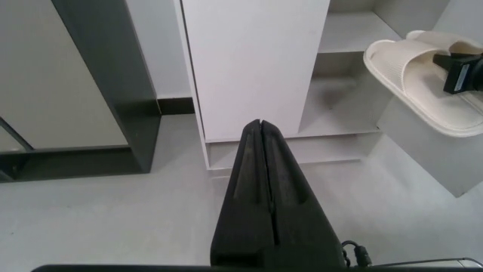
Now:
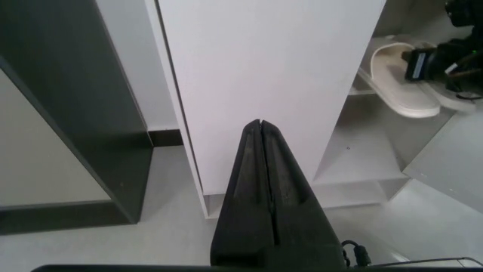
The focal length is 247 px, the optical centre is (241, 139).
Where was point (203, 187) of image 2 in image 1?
[206, 135]
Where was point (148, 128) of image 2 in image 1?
[157, 96]
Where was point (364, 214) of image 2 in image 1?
[345, 169]
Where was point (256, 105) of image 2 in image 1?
[248, 53]
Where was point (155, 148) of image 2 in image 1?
[162, 116]
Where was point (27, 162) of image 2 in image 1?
[66, 103]
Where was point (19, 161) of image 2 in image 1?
[60, 102]
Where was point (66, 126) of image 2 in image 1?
[98, 71]
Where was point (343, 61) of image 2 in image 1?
[314, 15]
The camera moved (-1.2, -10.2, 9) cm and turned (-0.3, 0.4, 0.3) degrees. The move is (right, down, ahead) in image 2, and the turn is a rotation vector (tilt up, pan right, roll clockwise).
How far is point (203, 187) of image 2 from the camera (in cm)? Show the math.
In image 1: (206, 135)
Lens distortion: small
Corrected for the turn = (206, 135) rotated by (0.3, -0.4, -0.3) degrees = (204, 134)
Shift in y = 134 - 187 = -53 px
Pixels from centre = 134 - 139 = -5 px
Depth = (focal length * move down - pixels from centre * move ahead) / shift = (247 * (-10.2) - (-5) * 9) / (-53) = (-2519.4 - (-45)) / (-53) = -2474.4 / (-53) = 46.7 cm
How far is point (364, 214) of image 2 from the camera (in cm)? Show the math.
In image 1: (345, 169)
Lens distortion: small
Corrected for the turn = (345, 169) rotated by (0.3, -0.4, -0.3) degrees = (343, 167)
Shift in y = 167 - 214 = -47 px
Pixels from centre = 167 - 139 = 28 px
Depth = (focal length * move down - pixels from centre * move ahead) / shift = (247 * (-10.2) - 28 * 9) / (-47) = (-2519.4 - 252) / (-47) = -2771.4 / (-47) = 59.0 cm
